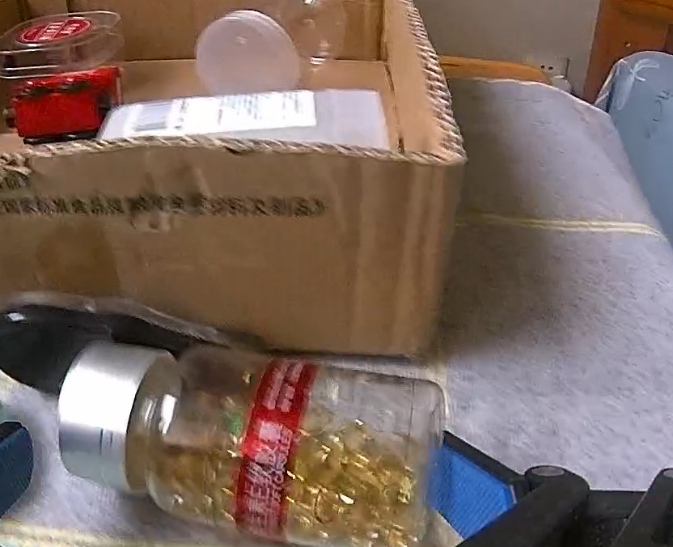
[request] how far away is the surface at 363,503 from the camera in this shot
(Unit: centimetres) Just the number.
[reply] 13.0
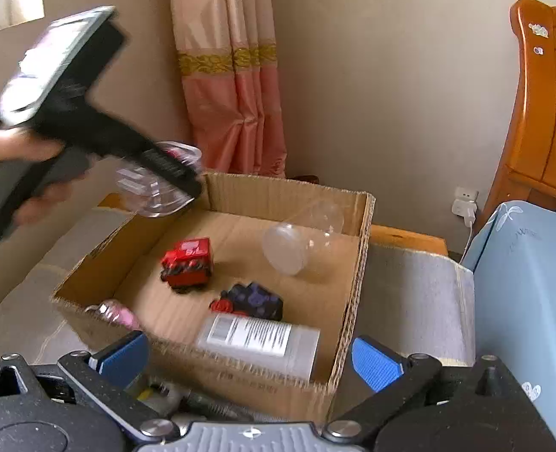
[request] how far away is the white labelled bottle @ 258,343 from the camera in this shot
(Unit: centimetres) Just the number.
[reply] 19.9
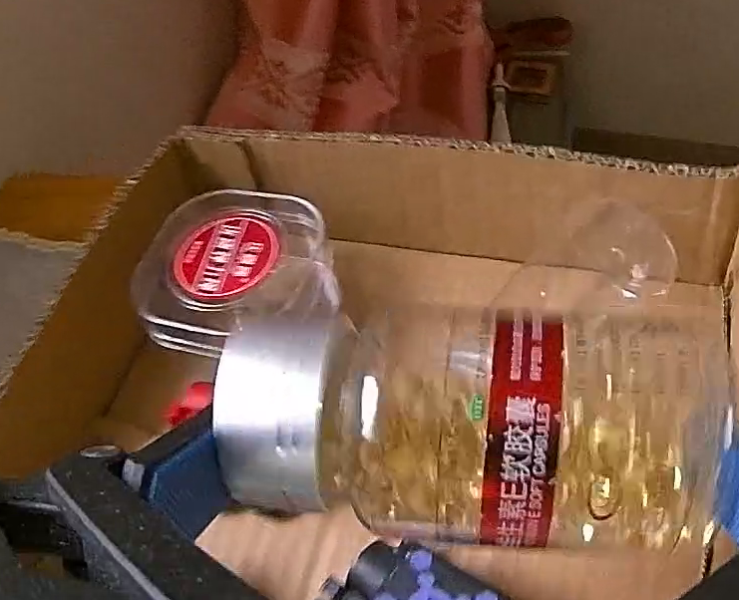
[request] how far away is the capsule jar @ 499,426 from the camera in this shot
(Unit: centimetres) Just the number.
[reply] 11.0
